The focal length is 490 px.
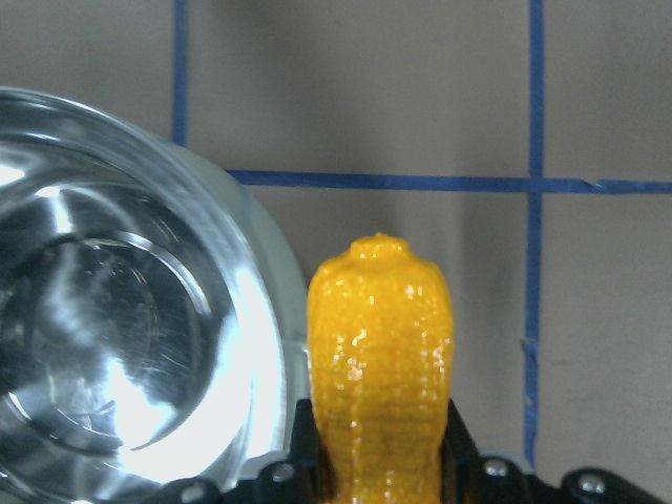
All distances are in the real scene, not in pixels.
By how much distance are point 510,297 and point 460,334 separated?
0.042m

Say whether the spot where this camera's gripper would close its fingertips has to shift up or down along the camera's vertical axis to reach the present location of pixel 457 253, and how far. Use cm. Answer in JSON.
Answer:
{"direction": "up", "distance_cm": 5.7}

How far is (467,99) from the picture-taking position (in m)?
0.328

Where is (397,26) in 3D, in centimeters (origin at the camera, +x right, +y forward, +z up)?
(3.7, 32.8, 15.0)

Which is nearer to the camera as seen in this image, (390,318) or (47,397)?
(390,318)

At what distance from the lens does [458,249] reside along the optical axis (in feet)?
1.079

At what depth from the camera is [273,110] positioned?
0.329 meters

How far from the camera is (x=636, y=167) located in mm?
328

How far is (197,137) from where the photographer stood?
0.329 m

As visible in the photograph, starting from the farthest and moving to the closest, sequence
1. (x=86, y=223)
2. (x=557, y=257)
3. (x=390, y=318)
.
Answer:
(x=557, y=257)
(x=86, y=223)
(x=390, y=318)

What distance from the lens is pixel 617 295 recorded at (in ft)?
1.076

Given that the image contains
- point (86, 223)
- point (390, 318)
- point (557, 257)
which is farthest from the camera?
point (557, 257)

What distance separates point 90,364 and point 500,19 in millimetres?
341

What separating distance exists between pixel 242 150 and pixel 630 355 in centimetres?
29.8

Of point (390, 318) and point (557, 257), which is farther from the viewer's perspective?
point (557, 257)

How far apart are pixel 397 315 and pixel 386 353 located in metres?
0.011

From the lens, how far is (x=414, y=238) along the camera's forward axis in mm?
329

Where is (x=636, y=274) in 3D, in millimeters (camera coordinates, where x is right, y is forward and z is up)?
(199, 328, -18)

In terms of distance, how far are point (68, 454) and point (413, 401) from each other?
243mm

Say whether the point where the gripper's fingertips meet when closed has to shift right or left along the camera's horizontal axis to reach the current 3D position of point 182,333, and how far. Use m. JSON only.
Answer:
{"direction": "left", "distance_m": 0.104}

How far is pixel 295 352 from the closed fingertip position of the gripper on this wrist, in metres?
0.058

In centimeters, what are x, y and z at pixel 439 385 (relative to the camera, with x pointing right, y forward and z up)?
(2.7, 13.4, -3.8)

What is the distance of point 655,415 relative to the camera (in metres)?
0.328

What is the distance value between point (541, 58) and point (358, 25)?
0.126 m

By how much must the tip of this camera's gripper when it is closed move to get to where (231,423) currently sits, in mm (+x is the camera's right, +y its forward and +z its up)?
(-70, 100, -34)

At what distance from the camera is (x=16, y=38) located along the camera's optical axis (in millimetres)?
330
